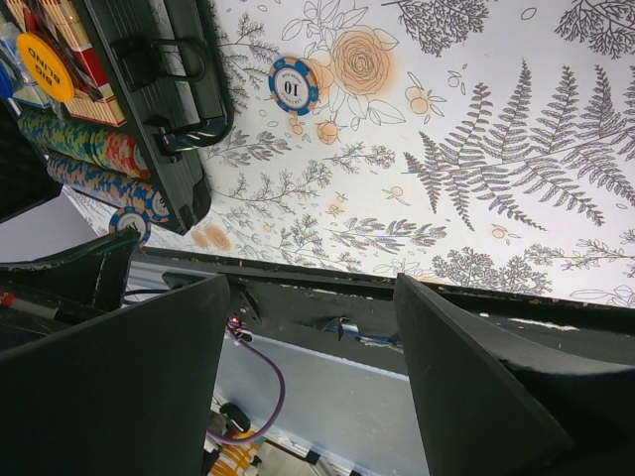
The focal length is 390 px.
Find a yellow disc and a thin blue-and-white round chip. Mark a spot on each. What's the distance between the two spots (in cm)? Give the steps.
Yellow disc: at (43, 61), depth: about 27.6 cm
Thin blue-and-white round chip: at (292, 79), depth: about 26.4 cm
Difference in the image plane: about 18.1 cm
Depth difference = 27.6 - 26.4 = 1.2 cm
Straight-line distance = sqrt(difference in the image plane^2 + depth difference^2) = sqrt(18.1^2 + 1.2^2) = 18.1 cm
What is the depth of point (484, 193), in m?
0.245
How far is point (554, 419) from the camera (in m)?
0.056
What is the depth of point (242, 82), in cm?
29.3
